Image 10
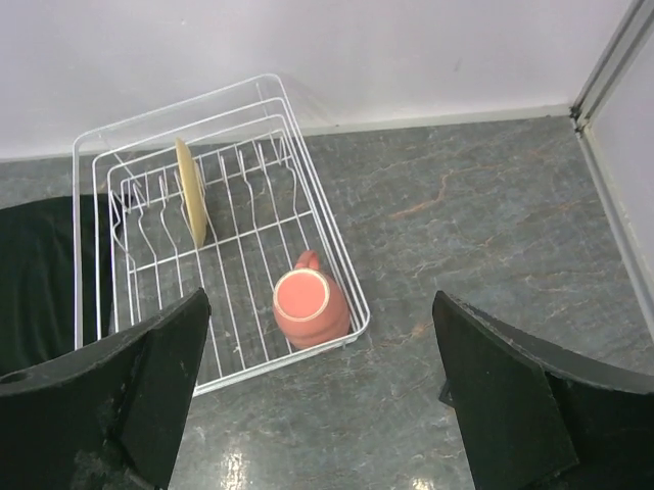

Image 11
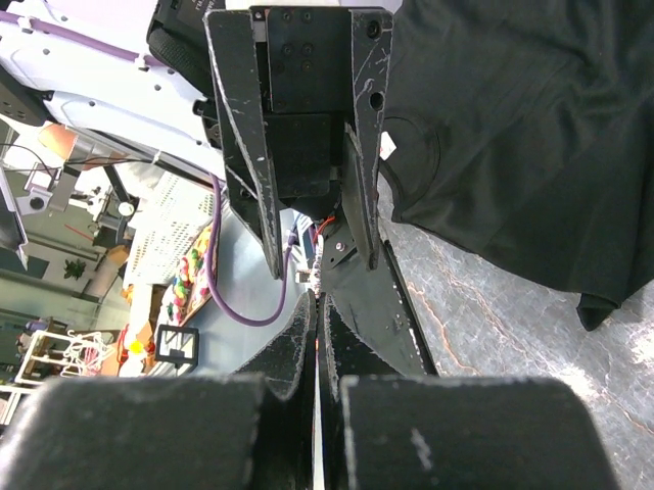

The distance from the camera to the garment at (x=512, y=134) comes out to 34.4 cm.
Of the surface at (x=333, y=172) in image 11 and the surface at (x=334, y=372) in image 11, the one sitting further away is the surface at (x=333, y=172) in image 11.
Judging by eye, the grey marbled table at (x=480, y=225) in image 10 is 55.3 cm from the camera.
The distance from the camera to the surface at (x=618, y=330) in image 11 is 23.5 cm.
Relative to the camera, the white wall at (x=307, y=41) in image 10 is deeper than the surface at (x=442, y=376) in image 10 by 7.2 cm.
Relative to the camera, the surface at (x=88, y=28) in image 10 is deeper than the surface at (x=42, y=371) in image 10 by 43.7 cm.
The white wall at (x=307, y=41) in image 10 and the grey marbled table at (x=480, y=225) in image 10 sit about 34.8 cm from each other.
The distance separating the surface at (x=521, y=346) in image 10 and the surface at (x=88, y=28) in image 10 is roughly 63.4 cm.
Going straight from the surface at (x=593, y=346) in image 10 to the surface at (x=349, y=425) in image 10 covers 30.1 cm.
